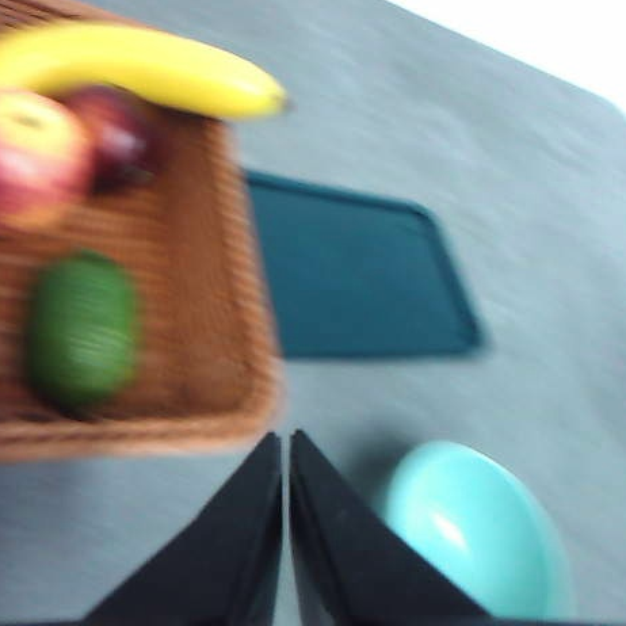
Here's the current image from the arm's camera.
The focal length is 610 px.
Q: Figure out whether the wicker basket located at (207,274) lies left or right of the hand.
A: left
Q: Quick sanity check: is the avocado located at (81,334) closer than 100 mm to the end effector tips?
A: no
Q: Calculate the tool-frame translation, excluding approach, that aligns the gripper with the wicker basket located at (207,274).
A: 47 mm left, 40 mm down
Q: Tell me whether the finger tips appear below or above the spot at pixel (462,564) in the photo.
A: above
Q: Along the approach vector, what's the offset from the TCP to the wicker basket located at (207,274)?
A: approx. 238 mm
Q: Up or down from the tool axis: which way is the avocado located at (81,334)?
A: down
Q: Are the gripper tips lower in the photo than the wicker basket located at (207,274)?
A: yes
